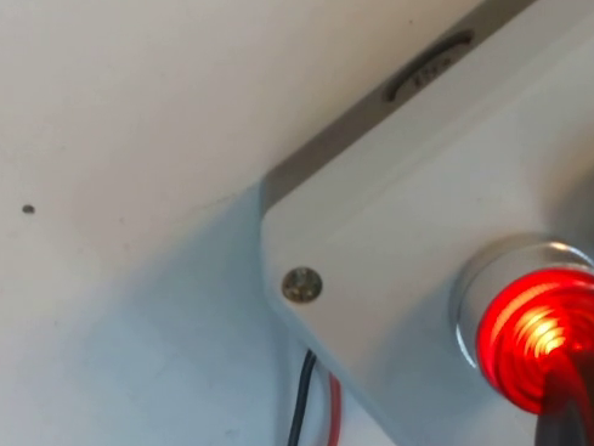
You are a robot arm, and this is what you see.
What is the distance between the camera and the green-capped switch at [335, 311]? I can't answer that: there isn't a green-capped switch in the photo.
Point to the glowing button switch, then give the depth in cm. [549, 332], 11.3 centimetres
